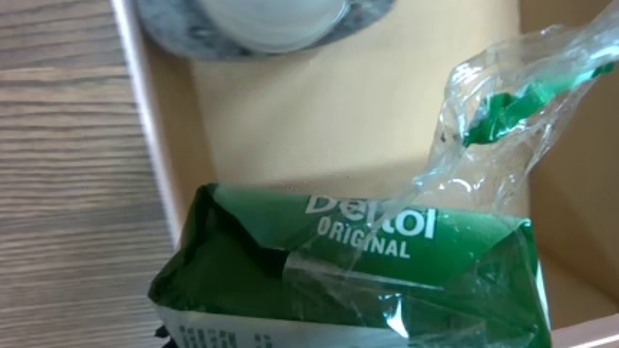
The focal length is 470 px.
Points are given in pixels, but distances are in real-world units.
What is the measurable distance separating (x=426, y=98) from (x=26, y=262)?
0.233 meters

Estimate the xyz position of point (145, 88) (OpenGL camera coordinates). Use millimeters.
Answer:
(-49, 26, -147)

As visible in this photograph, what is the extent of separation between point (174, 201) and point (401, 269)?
0.364 ft

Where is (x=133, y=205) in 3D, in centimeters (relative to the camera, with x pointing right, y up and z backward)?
(-9.3, -1.7, -25.9)

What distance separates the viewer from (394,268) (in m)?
0.062

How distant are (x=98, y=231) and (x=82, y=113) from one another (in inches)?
2.47

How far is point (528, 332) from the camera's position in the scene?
58 mm

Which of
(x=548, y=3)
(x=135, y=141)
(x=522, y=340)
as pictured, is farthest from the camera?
(x=135, y=141)

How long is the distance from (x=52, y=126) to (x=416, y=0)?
19.7 centimetres

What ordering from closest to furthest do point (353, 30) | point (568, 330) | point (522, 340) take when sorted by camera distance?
point (522, 340), point (353, 30), point (568, 330)

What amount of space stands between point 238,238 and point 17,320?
0.846 feet

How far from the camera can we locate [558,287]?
0.237m

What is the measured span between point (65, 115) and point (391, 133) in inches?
6.64

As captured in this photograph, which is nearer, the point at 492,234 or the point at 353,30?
the point at 492,234

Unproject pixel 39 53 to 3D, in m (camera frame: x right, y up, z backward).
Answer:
(-0.129, 0.058, -0.237)

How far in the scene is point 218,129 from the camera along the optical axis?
25.2 cm

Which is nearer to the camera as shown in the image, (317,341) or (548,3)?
(317,341)

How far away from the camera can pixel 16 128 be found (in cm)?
24.5

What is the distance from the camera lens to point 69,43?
237 mm

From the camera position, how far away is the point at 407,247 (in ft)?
0.210

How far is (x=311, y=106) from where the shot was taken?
25.3 centimetres

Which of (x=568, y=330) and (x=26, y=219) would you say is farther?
(x=26, y=219)

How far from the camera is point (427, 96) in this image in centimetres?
25.6
